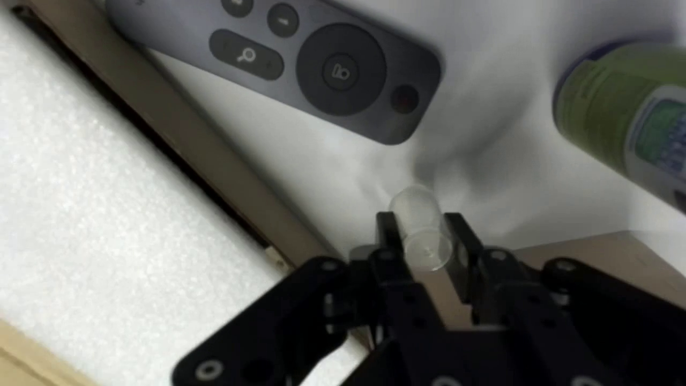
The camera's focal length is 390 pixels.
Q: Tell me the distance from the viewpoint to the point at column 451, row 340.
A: About 0.081 m from the camera.
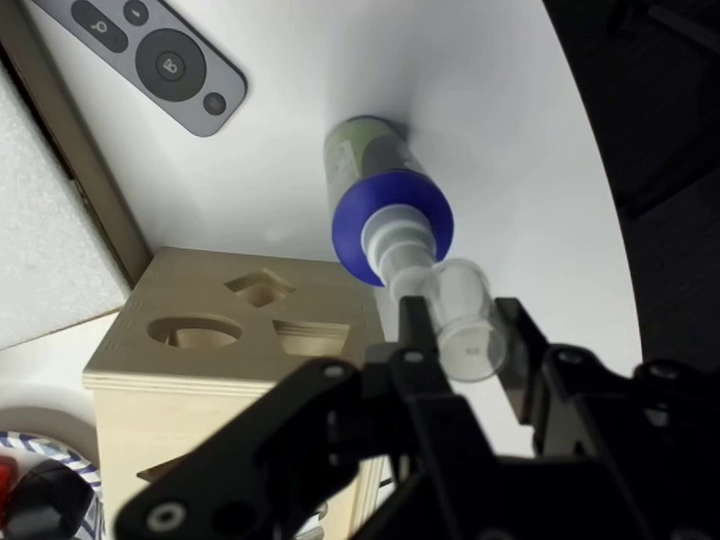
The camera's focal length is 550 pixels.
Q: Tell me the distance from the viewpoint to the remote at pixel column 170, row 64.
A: About 0.311 m from the camera.
